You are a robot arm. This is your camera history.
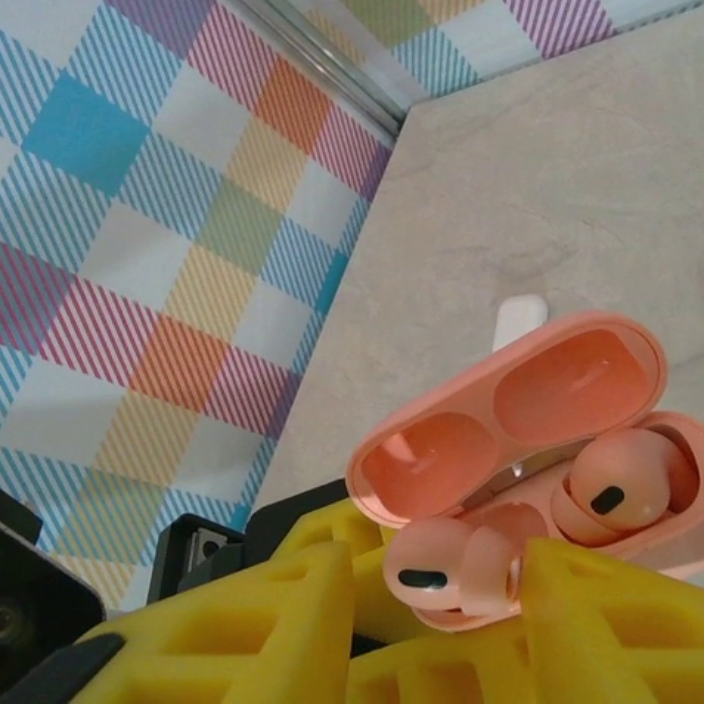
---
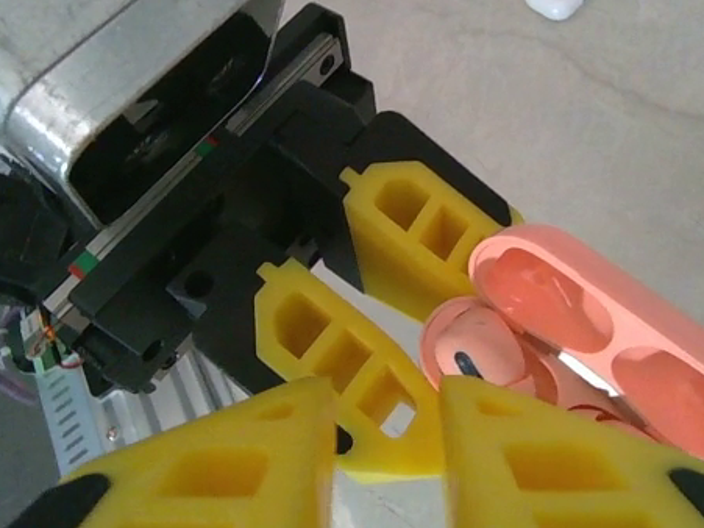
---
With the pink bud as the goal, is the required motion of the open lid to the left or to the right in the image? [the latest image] left
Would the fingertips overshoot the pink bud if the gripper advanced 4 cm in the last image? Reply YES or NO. YES.
